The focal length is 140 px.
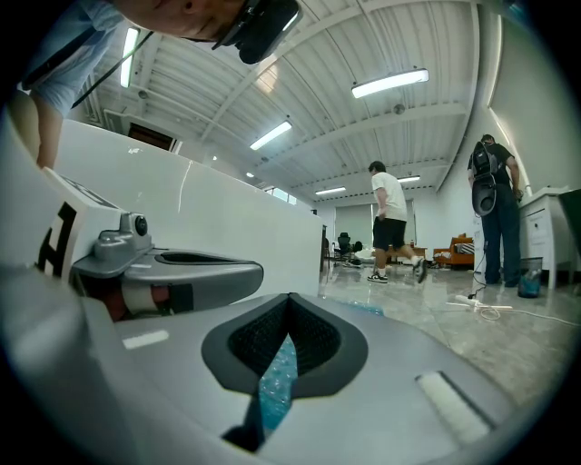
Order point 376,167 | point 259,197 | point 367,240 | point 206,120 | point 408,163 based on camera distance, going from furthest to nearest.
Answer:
point 367,240
point 408,163
point 206,120
point 376,167
point 259,197

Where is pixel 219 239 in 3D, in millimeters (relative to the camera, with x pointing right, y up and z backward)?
(-228, -35, -417)

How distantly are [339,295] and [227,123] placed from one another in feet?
12.419

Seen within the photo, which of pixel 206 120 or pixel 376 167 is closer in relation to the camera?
pixel 376 167

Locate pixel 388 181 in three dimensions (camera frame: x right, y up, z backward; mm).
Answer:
(1183, 568, -1379)

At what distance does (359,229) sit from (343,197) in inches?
58.30

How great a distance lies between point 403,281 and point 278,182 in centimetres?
467.5

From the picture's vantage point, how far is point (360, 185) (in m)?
4.631

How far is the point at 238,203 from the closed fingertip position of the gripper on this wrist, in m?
0.429

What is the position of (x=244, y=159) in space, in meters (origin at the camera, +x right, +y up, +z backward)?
(-1.369, 2.132, -3.836)

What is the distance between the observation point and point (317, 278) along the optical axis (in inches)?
35.48

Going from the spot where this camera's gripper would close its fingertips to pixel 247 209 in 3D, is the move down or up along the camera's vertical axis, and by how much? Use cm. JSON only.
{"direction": "up", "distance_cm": 12.6}

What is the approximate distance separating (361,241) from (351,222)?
2.733ft

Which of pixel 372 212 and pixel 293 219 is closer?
pixel 293 219

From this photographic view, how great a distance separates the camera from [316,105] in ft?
6.562

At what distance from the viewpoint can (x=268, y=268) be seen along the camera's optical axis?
0.575 meters

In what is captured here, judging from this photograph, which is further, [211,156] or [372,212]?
[372,212]

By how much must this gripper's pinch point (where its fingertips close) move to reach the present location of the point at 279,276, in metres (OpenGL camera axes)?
(-0.041, -0.175, -0.520)

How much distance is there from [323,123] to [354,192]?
3495 mm

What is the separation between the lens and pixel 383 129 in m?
2.226

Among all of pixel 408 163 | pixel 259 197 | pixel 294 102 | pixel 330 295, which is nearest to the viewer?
pixel 259 197

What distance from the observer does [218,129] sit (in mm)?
2672

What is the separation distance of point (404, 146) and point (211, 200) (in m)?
4.190

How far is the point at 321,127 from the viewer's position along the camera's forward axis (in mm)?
2520

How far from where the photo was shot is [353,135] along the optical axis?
2628 millimetres

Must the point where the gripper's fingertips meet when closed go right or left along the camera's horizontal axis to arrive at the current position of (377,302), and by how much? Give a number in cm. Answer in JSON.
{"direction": "right", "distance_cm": 59.9}

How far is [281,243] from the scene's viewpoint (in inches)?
25.32
